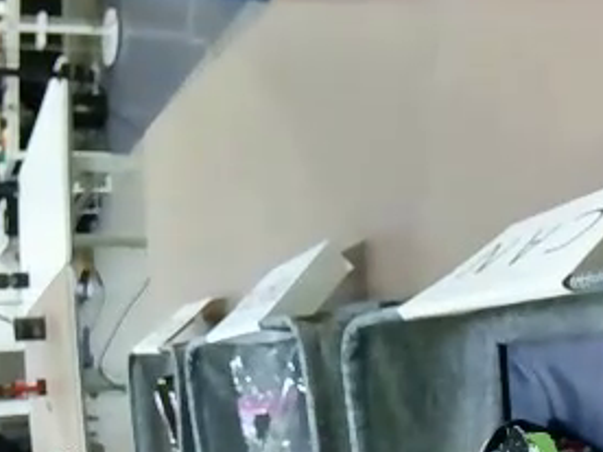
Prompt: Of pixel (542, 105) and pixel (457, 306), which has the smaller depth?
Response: pixel (457, 306)

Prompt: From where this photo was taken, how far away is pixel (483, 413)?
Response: 0.486 m

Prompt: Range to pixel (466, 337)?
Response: 0.489 m

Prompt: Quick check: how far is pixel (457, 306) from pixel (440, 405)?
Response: 0.149 m

